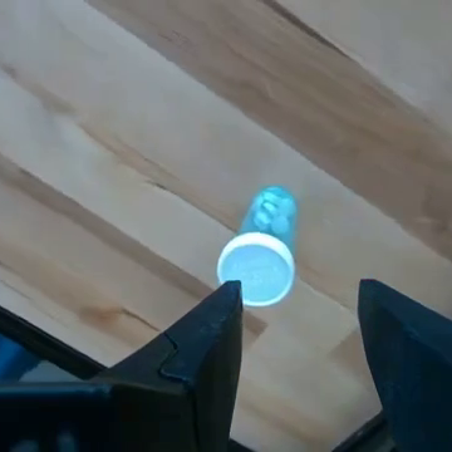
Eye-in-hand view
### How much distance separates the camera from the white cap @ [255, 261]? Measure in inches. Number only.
5.4

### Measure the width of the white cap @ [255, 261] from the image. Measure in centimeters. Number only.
2.6

